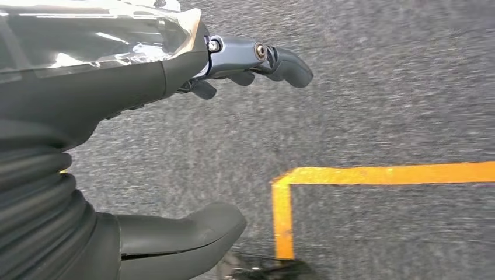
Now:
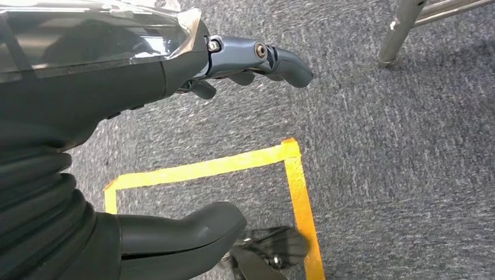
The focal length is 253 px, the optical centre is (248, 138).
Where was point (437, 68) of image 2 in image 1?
out of view
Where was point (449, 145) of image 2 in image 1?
out of view
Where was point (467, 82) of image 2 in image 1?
out of view
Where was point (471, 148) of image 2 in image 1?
out of view
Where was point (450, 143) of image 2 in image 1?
out of view
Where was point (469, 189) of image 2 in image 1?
out of view
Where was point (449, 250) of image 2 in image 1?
out of view
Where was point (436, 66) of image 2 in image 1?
out of view
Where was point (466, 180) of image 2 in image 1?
out of view
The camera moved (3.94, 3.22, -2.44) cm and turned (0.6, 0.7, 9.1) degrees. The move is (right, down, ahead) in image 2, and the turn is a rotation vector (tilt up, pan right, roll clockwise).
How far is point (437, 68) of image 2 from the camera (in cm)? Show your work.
Match in image 1: out of view, so can't triangulate
Estimated depth ~ 21.8 cm
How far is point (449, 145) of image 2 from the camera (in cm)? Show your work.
Match in image 1: out of view, so can't triangulate
Estimated depth ~ 20.6 cm
